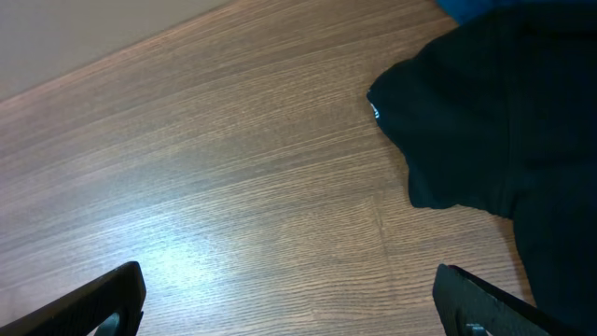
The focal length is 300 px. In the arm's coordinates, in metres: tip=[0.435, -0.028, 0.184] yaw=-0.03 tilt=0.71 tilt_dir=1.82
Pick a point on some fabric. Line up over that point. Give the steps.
Fabric: pixel (483, 104)
Going straight down, the gripper lands at: (344, 257)
Gap right in the image ≈ 0.124 m
Gap up in the image ≈ 0.129 m
Image right, in the arm's axes = (cos(yaw), sin(yaw)) = (cos(-0.03), sin(-0.03)) = (1.000, -0.030)
Image up, in the arm's axes = (-sin(yaw), cos(yaw)) = (0.030, 1.000)
Move = gap right × image right + gap up × image up = 0.124 × (1.000, -0.030) + 0.129 × (0.030, 1.000) = (0.128, 0.125) m
New position = tip + move = (0.435, -0.028) + (0.128, 0.125) = (0.563, 0.097) m
Distance to move = √(0.128² + 0.125²) = 0.179 m
Already lined up (within 0.02 m)? 0.179 ≥ 0.02, so no
